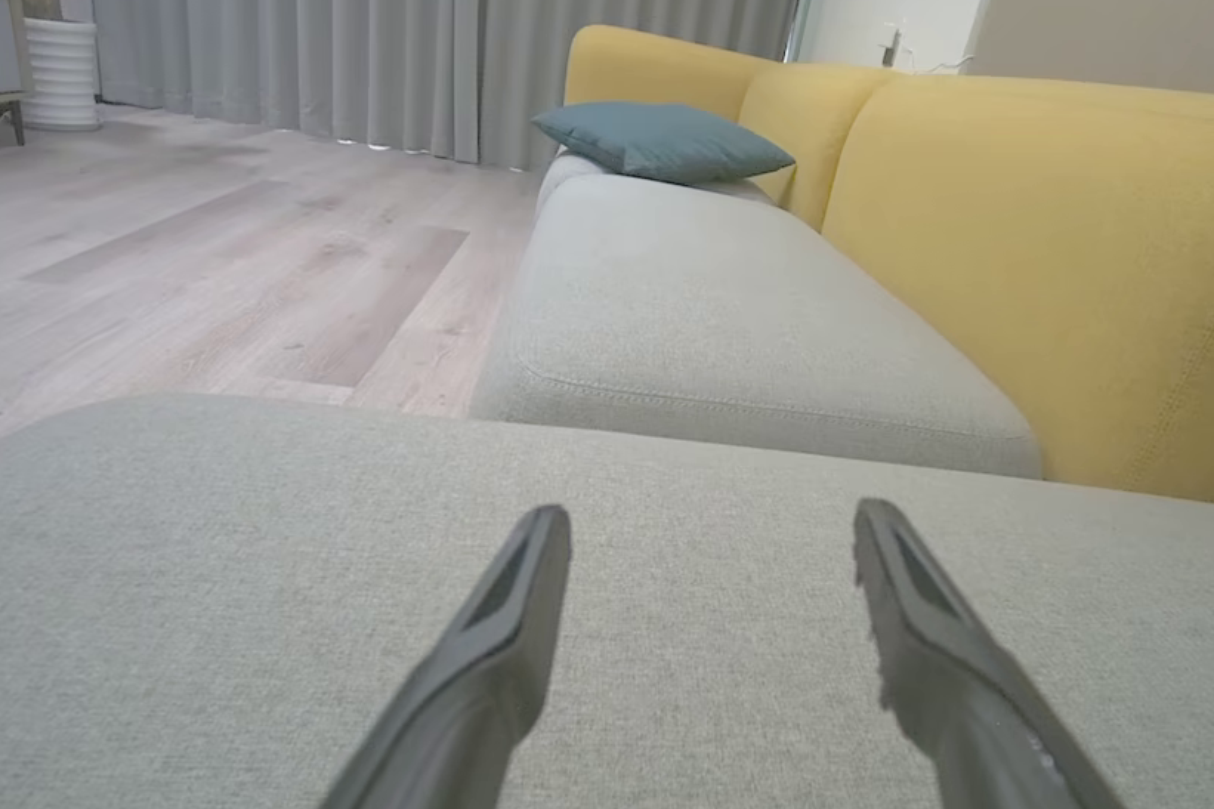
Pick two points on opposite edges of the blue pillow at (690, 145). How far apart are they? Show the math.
True size ≈ 66.4 cm
Edge pixels: (531, 119), (794, 163)
Size in pixels = √((794 − 531)² + (163 − 119)²) = 267 px
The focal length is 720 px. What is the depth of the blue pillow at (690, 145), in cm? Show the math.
Distance from the camera = focal length × true size ÷ size in pixels = 720 × 66.4 ÷ 267 = 179.1 cm
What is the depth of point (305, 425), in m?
0.416
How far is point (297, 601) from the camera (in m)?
0.279
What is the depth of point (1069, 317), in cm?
77.0
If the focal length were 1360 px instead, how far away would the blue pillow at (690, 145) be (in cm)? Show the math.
Distance from the camera = focal length × true size ÷ size in pixels = 1360 × 66.4 ÷ 267 = 338.2 cm
